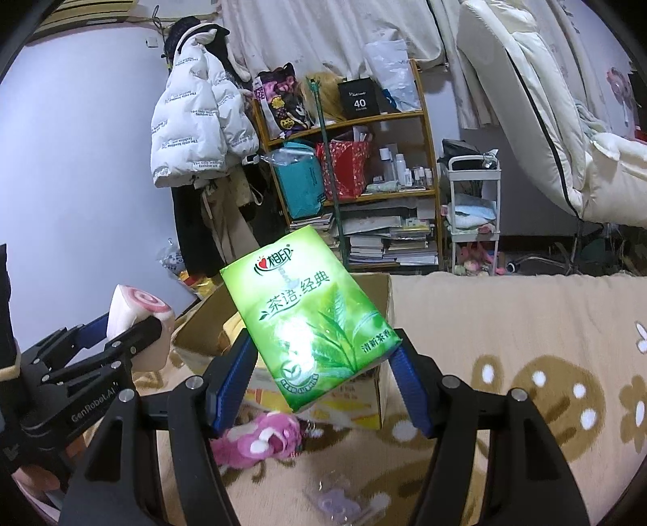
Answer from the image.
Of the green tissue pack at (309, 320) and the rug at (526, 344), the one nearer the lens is the green tissue pack.
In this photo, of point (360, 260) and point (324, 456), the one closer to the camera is point (324, 456).
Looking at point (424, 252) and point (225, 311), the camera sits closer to point (225, 311).
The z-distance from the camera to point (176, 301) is 118.4 cm.
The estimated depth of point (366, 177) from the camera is 101.4 cm.
